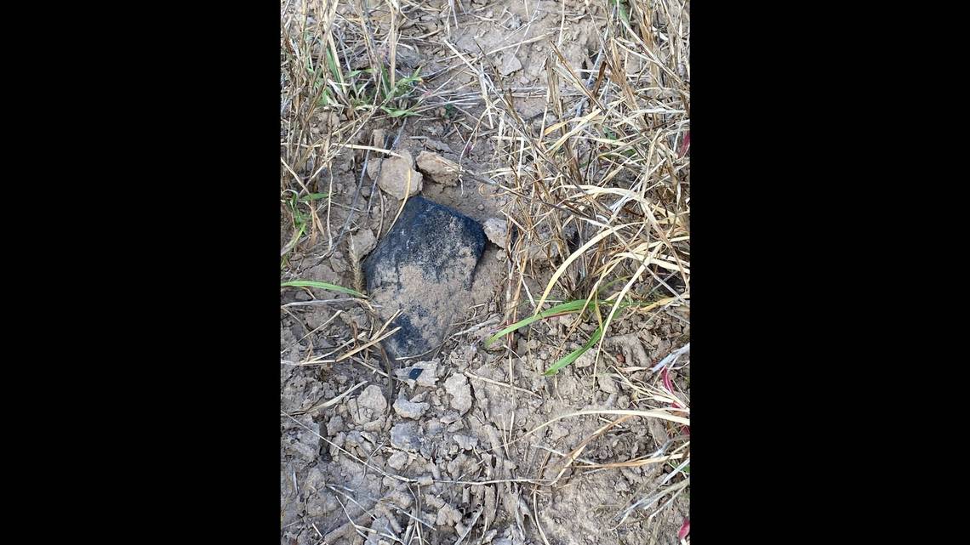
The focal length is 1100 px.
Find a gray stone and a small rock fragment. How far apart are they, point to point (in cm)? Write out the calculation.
Gray stone: pixel (424, 274), depth ≈ 94.4 cm
Small rock fragment: pixel (396, 174), depth ≈ 100.5 cm
Offset in the image plane ≈ 9.5 cm
Depth offset = 100.5 - 94.4 = 6.1 cm
Distance = √(offset in the image plane² + depth offset²) = √(9.5² + 6.1²) = 11.3 cm
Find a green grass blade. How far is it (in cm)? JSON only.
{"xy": [539, 316], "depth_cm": 87.6}
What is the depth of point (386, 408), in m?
0.890
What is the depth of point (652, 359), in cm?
88.7
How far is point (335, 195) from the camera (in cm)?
100.2
